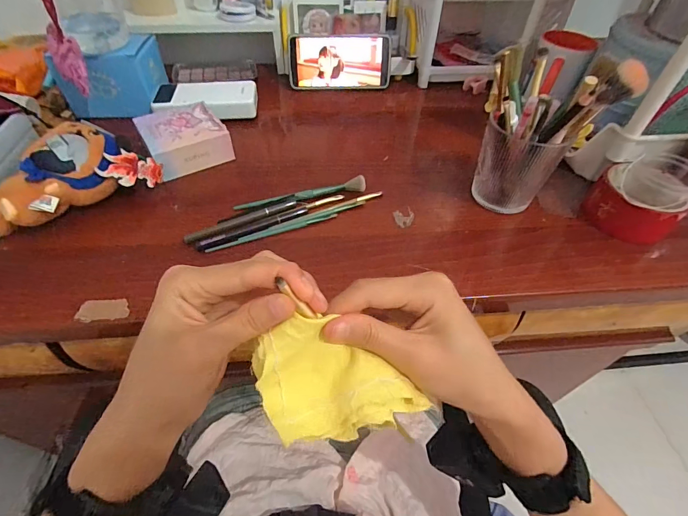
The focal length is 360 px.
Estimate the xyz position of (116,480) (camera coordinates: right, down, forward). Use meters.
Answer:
(-0.130, 0.128, 0.205)

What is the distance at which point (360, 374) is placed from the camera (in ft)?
0.64

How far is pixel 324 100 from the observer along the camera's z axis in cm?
62.5

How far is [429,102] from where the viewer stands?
0.64 m

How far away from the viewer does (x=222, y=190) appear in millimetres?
487

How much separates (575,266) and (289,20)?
0.60 m

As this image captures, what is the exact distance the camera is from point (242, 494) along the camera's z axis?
356 millimetres

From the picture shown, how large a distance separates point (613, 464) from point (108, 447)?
128.5 cm

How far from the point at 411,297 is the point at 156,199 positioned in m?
0.37

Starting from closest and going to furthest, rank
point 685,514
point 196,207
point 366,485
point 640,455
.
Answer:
point 366,485 < point 196,207 < point 685,514 < point 640,455

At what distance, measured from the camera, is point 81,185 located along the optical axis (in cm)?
37.8

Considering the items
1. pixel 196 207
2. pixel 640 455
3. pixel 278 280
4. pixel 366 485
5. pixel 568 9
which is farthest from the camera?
pixel 640 455

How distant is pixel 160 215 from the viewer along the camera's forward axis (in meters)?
0.44

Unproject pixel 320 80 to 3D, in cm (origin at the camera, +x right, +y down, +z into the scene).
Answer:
(-3.9, -29.7, 59.8)

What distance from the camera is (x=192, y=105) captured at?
48.5 centimetres

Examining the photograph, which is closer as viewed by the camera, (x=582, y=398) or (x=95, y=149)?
(x=95, y=149)

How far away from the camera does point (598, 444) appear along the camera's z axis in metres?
1.02

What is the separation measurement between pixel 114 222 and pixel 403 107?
1.648ft

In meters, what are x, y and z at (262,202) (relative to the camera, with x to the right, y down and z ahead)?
(-0.095, -0.064, 0.416)

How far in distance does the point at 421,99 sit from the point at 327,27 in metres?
0.21

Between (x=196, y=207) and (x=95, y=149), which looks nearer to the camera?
(x=95, y=149)

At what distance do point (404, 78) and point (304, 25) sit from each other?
0.667 feet

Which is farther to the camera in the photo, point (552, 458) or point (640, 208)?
point (640, 208)
